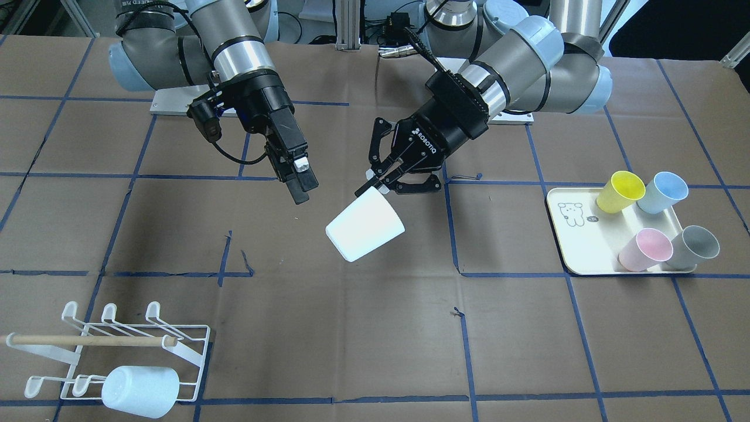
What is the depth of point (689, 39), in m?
2.009
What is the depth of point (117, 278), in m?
0.830
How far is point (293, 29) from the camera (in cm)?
228.5
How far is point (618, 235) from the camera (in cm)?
93.1
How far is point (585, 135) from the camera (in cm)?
108.3
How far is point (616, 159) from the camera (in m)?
1.042
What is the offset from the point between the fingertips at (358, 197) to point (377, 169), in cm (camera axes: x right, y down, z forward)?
2.5, -3.6, -1.0
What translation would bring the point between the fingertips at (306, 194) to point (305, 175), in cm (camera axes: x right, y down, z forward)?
0.8, -2.2, -5.4
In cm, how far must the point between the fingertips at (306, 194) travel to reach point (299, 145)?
8.8
